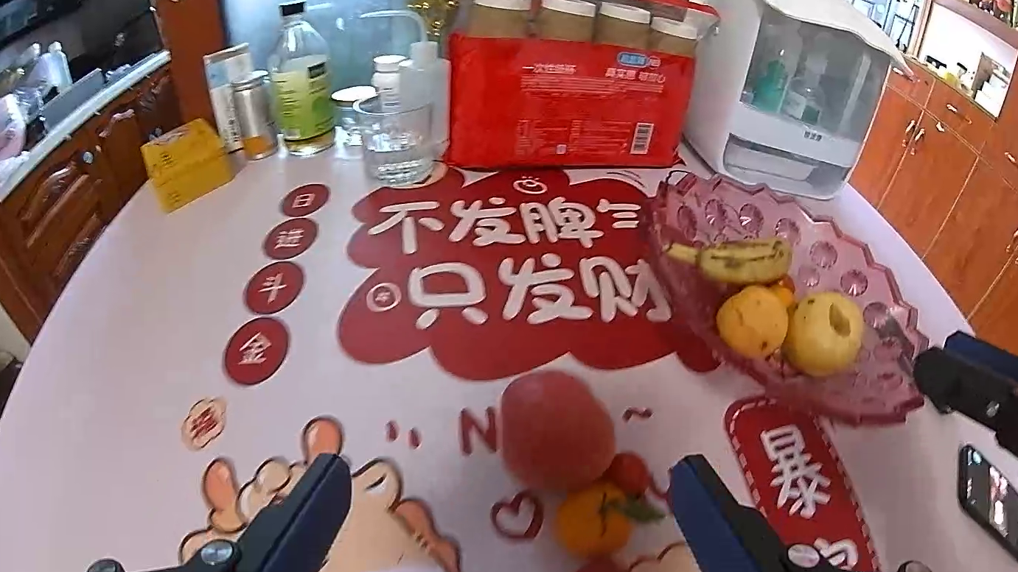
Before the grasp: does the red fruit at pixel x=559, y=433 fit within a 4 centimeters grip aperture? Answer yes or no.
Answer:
No
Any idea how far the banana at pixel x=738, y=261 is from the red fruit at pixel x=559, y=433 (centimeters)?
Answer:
19.2 centimeters
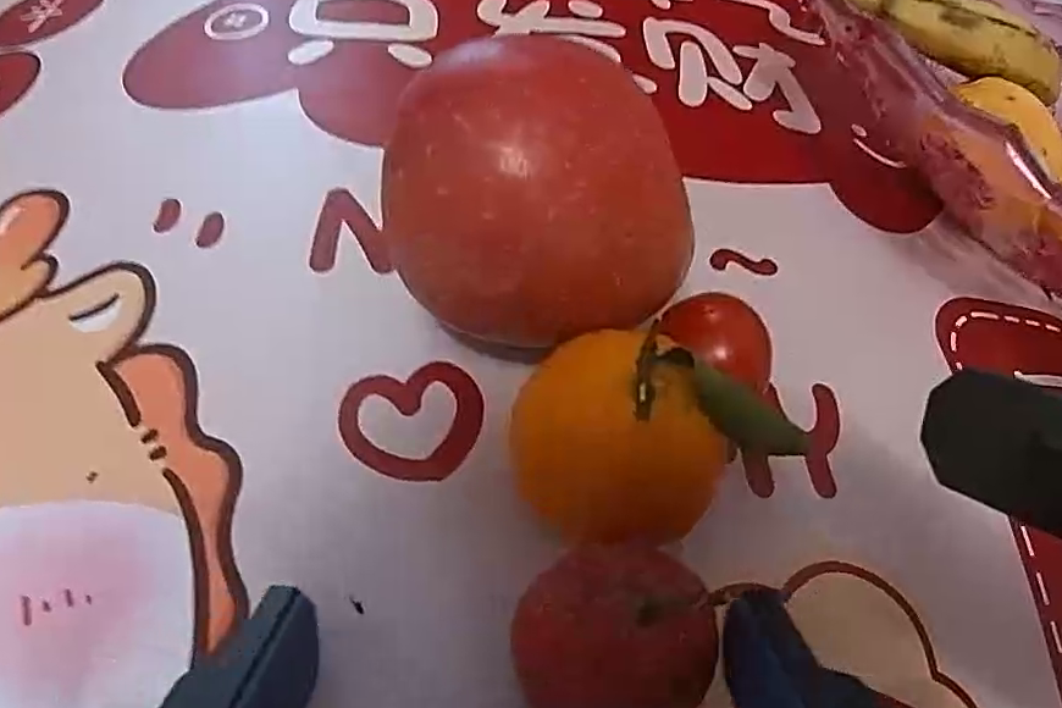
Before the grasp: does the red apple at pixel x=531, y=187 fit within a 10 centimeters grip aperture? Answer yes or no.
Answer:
Yes
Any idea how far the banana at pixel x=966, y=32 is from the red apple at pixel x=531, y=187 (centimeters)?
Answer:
19.3 centimeters
